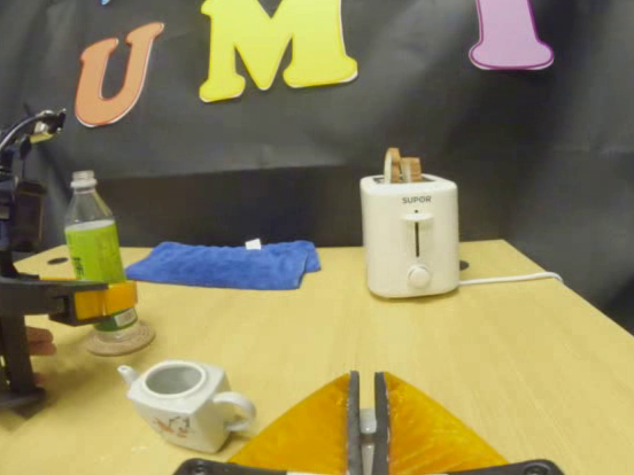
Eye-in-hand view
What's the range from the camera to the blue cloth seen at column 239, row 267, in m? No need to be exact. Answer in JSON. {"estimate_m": 0.63}
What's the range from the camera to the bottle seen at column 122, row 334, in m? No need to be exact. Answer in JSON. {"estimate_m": 0.35}
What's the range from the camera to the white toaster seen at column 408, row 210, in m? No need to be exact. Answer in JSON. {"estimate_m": 0.47}
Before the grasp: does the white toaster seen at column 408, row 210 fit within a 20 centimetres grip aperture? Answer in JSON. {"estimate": true}
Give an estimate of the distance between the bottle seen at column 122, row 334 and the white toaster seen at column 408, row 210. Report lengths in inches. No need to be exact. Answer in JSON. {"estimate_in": 15}
